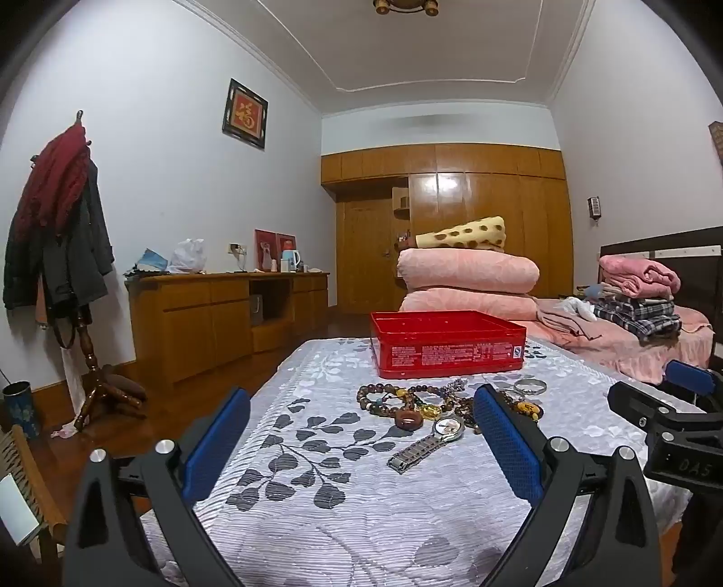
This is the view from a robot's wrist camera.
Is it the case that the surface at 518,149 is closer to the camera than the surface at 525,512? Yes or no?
No
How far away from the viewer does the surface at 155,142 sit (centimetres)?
~131 centimetres
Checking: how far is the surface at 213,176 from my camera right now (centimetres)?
~194 centimetres
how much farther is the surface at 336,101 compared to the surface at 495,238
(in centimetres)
~216 centimetres
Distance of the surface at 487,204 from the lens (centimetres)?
~319 centimetres
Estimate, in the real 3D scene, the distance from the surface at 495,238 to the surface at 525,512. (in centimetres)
~125 centimetres
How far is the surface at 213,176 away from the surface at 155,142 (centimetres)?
~67 centimetres
